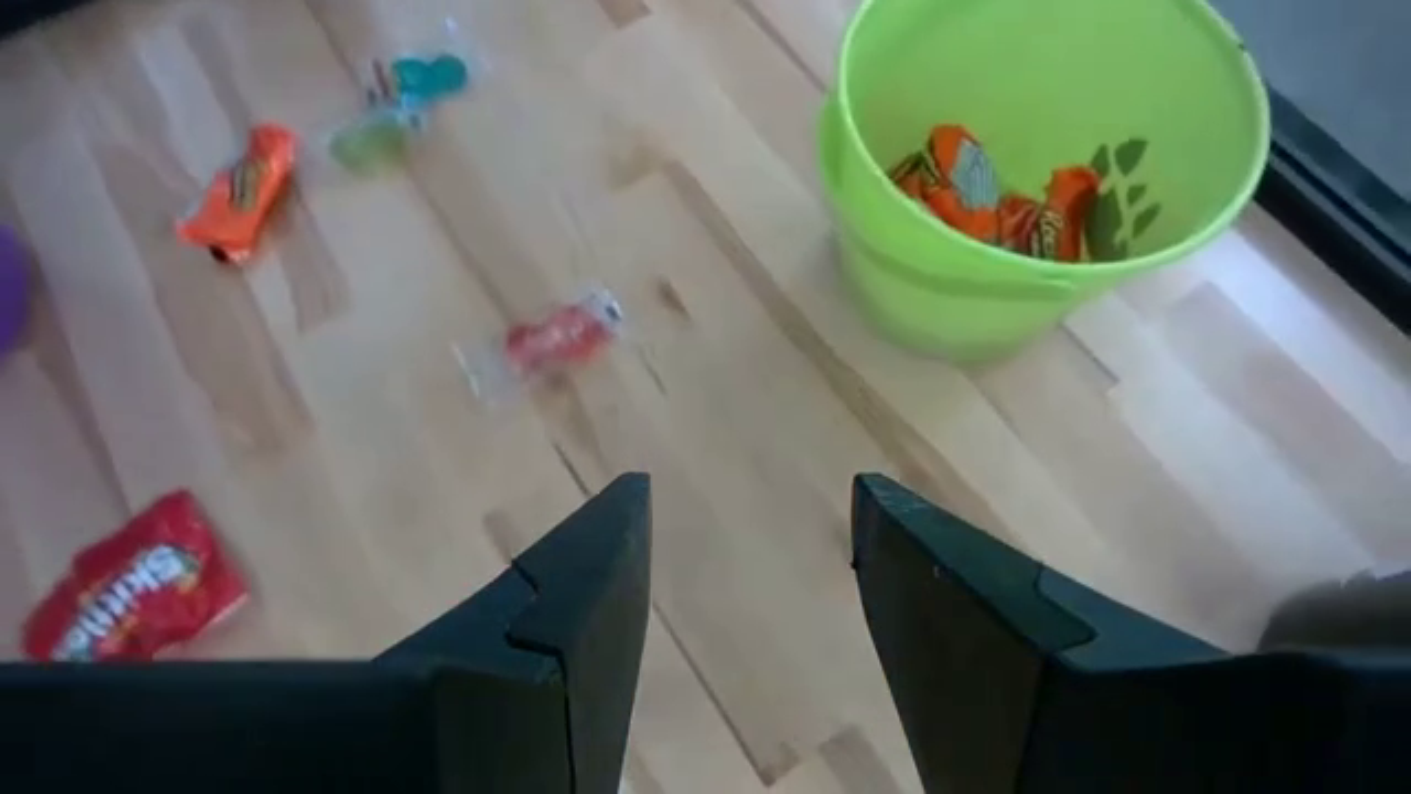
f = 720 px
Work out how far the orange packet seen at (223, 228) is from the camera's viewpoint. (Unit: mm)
354

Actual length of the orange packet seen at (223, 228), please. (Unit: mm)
74

